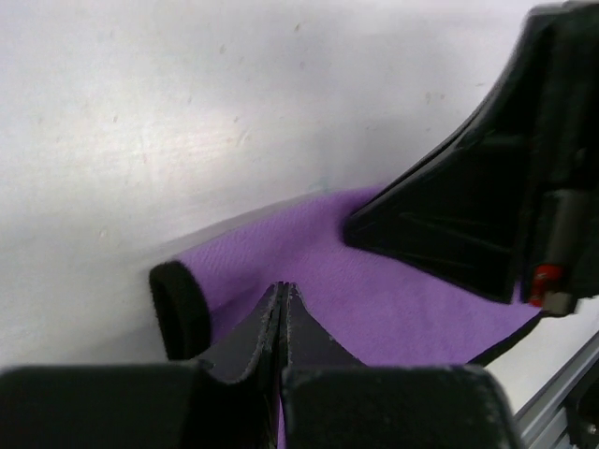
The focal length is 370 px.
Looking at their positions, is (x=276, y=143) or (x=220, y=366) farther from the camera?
(x=276, y=143)

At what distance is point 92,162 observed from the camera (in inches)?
5.31

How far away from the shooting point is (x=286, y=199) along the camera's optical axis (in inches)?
7.11

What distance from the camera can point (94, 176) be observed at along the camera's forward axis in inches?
5.33

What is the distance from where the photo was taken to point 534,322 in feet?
0.97

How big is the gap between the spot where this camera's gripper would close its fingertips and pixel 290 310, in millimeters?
39

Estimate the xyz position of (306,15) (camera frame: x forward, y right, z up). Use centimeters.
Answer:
(18.4, 0.0, 10.8)

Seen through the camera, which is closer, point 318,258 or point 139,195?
point 139,195

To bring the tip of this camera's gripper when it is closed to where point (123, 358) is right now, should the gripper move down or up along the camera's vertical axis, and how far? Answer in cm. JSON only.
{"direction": "down", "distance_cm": 2.7}

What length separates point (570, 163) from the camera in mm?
108

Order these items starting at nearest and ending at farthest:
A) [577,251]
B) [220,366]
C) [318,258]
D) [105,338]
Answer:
[220,366]
[577,251]
[105,338]
[318,258]

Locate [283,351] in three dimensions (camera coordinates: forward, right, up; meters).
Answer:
(0.084, -0.005, -0.028)

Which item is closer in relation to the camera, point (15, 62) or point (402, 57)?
point (15, 62)

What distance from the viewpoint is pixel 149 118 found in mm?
145

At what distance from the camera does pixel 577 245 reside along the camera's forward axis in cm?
11.8

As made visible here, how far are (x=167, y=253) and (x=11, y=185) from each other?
5.7 centimetres

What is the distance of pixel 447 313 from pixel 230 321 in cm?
14.9

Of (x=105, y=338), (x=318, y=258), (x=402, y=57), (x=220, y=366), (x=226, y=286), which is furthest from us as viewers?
(x=402, y=57)

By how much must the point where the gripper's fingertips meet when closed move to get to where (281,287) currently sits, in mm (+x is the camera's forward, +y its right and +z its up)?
(-12, -1, 2)

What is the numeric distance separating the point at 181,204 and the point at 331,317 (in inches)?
3.74

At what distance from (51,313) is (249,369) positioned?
10.2 centimetres

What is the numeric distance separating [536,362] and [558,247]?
0.867 feet

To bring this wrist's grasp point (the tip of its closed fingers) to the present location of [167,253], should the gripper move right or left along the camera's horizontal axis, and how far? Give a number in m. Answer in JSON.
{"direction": "left", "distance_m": 0.049}

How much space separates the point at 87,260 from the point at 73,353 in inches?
1.35

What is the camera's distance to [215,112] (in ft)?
0.53

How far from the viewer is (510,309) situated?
10.80 inches

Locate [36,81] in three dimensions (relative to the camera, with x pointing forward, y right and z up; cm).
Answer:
(12.5, -9.4, 5.1)
